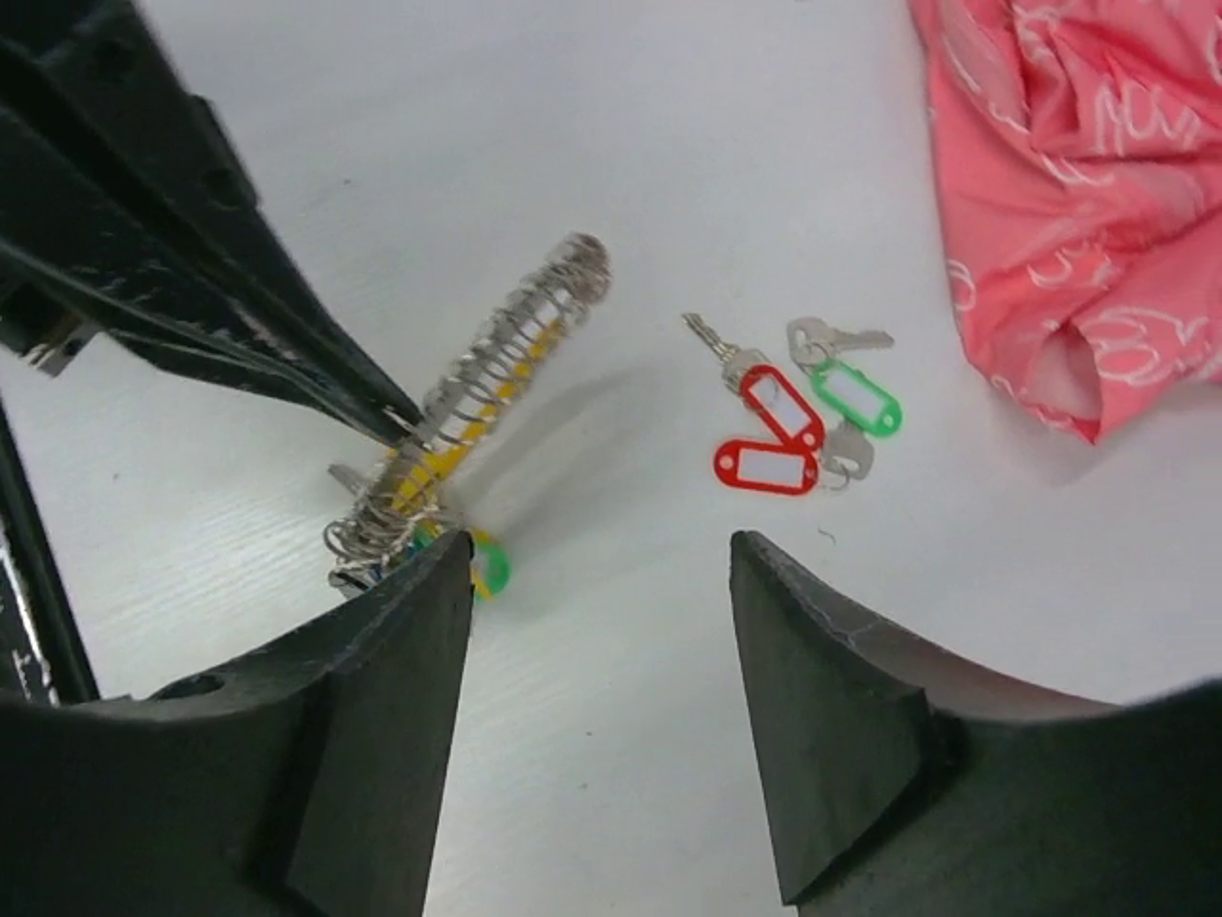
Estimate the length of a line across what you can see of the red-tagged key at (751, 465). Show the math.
True size ≈ 4.8 cm
Opposite edges: (714, 460), (818, 474)
Size in the image = √((818 − 714)² + (474 − 460)²) = 105 px
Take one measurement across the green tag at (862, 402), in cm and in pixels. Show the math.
True size ≈ 4.9 cm
Opposite edges: (816, 367), (898, 429)
Size in the image = √((898 − 816)² + (429 − 367)²) = 103 px
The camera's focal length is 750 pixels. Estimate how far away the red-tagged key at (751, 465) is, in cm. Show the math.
Depth = focal length × true size / size in the image = 750 × 4.8 / 105 = 34.3 cm
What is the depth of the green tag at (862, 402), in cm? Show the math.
Depth = focal length × true size / size in the image = 750 × 4.9 / 103 = 35.7 cm
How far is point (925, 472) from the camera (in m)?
0.347
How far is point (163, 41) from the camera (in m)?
0.364
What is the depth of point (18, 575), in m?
0.303
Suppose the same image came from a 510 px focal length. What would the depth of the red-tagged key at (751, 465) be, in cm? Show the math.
Depth = focal length × true size / size in the image = 510 × 4.8 / 105 = 23.3 cm
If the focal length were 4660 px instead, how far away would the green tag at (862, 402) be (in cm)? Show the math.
Depth = focal length × true size / size in the image = 4660 × 4.9 / 103 = 221.7 cm
